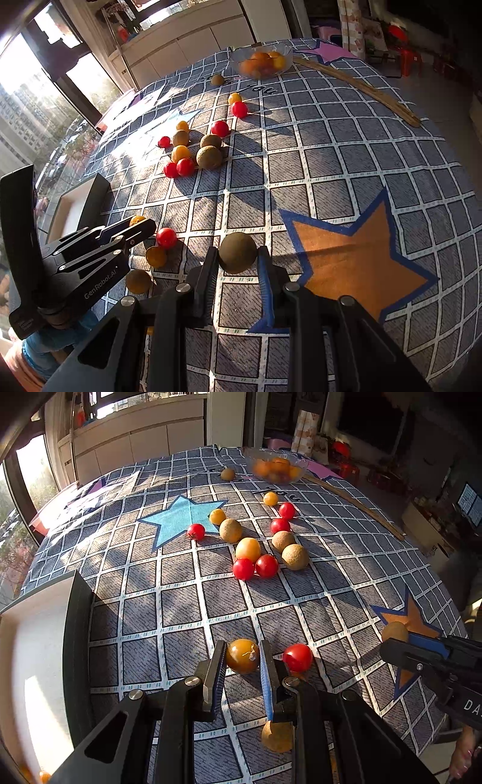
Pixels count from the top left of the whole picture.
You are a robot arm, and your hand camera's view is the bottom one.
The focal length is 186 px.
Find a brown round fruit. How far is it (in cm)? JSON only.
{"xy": [277, 736], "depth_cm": 8.7}
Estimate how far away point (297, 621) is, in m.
0.15
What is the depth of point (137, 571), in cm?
17.1
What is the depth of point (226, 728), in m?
0.10
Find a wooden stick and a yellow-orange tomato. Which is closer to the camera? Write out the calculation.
Wooden stick: at (356, 503), depth ≈ 29.5 cm
Yellow-orange tomato: at (242, 657), depth ≈ 10.7 cm
Depths: 10.7 < 29.5
Closer: yellow-orange tomato
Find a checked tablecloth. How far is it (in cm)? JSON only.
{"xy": [180, 588], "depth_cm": 16.4}
